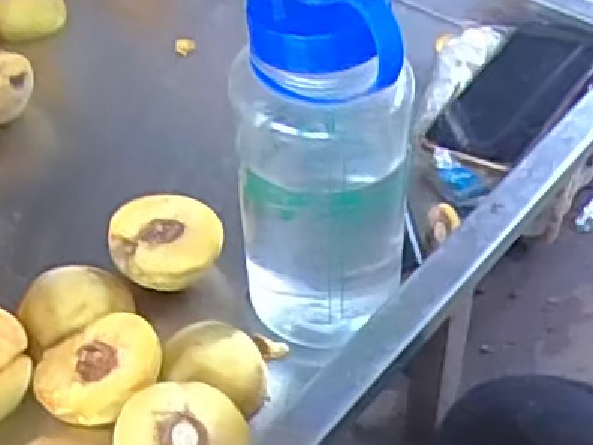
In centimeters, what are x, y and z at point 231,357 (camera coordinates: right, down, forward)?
(-3.5, 7.4, 48.4)

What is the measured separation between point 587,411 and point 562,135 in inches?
7.85

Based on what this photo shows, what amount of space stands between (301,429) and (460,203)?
0.231 metres

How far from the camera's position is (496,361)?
987mm

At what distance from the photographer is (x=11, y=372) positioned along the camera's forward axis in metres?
0.477

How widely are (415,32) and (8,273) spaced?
413mm

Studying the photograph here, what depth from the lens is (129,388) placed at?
459 mm

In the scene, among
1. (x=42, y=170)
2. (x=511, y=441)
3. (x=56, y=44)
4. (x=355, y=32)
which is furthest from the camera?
(x=56, y=44)

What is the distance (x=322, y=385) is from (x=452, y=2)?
42.2cm

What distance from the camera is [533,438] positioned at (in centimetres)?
42.2

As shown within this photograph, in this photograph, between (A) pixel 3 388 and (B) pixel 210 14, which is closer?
(A) pixel 3 388

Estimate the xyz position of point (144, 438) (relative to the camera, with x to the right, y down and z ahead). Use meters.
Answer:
(-0.074, 0.106, 0.436)

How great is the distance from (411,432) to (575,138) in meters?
0.429

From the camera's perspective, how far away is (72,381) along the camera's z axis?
1.556 ft

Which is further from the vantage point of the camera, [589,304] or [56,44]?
[589,304]

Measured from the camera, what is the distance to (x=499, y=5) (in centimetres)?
71.3

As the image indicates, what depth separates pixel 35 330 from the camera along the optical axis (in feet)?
1.673

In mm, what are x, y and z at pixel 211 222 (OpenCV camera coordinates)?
(-52, 0, 547)

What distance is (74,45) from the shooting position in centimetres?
77.6

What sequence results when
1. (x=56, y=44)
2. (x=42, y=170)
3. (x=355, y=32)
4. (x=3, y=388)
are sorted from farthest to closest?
(x=56, y=44) > (x=42, y=170) > (x=3, y=388) > (x=355, y=32)

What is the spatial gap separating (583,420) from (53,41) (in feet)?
1.808

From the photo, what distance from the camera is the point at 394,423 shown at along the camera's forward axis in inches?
35.30

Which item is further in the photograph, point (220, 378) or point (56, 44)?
point (56, 44)
